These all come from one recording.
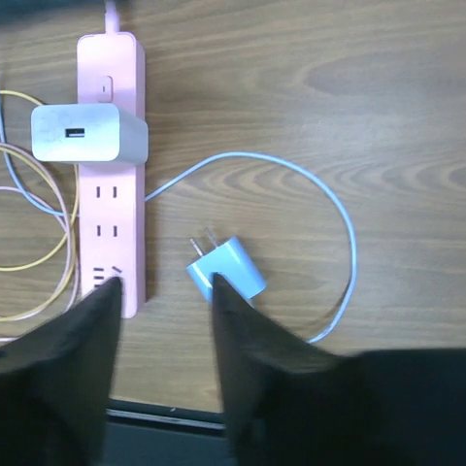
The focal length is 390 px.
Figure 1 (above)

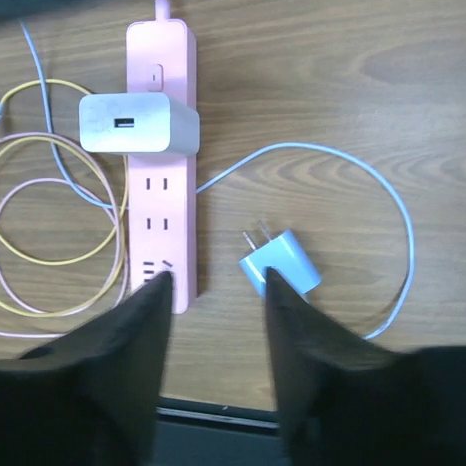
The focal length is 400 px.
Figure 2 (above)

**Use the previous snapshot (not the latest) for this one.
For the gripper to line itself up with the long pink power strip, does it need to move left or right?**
left

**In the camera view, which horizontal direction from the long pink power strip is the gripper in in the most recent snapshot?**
right

